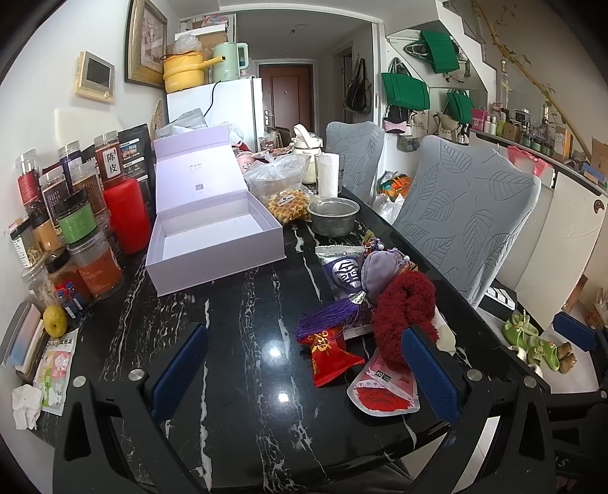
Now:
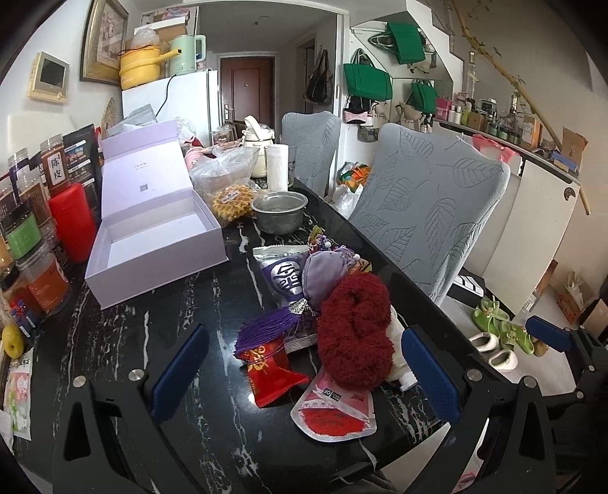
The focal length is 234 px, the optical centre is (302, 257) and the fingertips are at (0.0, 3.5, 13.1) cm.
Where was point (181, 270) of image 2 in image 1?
[241, 265]
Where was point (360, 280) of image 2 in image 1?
[412, 277]
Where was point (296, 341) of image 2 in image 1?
[352, 330]
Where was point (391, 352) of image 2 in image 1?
[436, 339]
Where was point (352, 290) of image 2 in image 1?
[405, 285]
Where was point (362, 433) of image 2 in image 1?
[408, 410]
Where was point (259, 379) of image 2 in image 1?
[321, 359]
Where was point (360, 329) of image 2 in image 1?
[411, 318]
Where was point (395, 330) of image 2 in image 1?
[438, 323]
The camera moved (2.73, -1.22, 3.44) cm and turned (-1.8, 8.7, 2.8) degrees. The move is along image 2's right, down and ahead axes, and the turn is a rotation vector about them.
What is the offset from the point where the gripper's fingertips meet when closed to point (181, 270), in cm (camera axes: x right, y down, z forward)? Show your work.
In image 1: (241, 265)
Lens distortion: too large to triangulate
Depth by eye ≈ 30.4 cm
Right of the camera ≈ -17.4 cm
Down from the camera ≈ 1.9 cm
Offset = (right, down, depth) − fingertips = (-17.4, 1.9, 30.4) − (0.0, 3.5, 13.1) = (-17.4, -1.6, 17.3) cm
If I closed now, would that point be between the fingertips? no
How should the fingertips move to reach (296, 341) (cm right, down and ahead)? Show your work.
In image 1: (352, 330)
Lens distortion: too large to triangulate
Depth by eye ≈ 21.4 cm
Right of the camera ≈ -0.6 cm
Down from the camera ≈ 8.0 cm
Offset = (right, down, depth) − fingertips = (-0.6, 8.0, 21.4) − (0.0, 3.5, 13.1) = (-0.6, 4.5, 8.3) cm
If I closed now, would that point be between the fingertips? no
